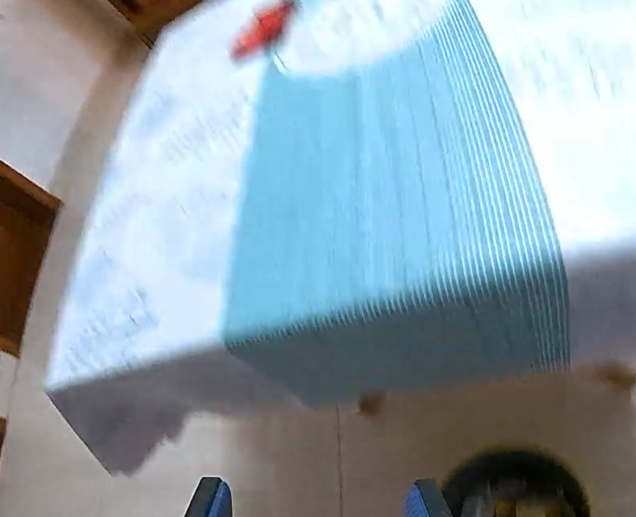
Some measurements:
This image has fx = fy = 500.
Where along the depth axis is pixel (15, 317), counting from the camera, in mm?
2252 millimetres, roughly.
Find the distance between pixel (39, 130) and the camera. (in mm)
The camera is 2659 millimetres from pixel (39, 130).
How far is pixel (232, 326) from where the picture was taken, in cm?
Estimated at 34.5 centimetres.
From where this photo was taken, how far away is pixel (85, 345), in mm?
433 millimetres from the camera.
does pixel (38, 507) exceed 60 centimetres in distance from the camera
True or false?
true
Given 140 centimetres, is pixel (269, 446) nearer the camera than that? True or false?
true
